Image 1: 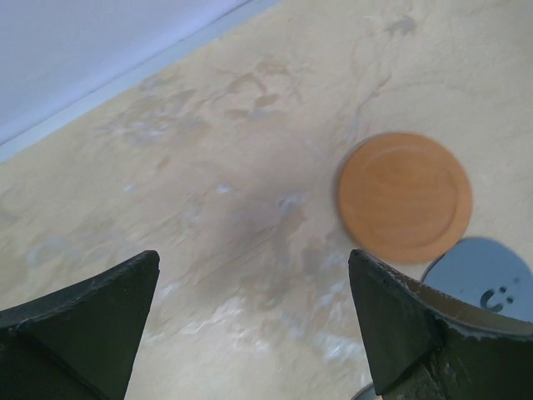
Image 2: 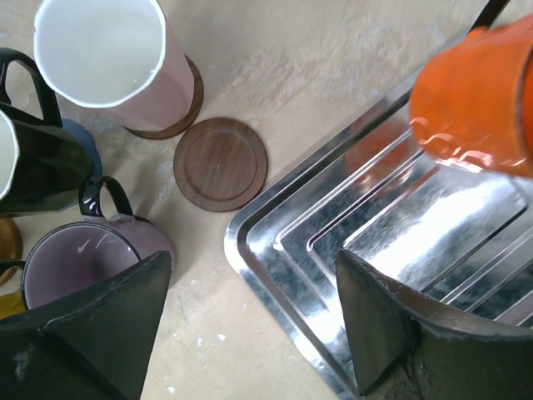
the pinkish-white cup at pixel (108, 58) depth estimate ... 0.253 meters.
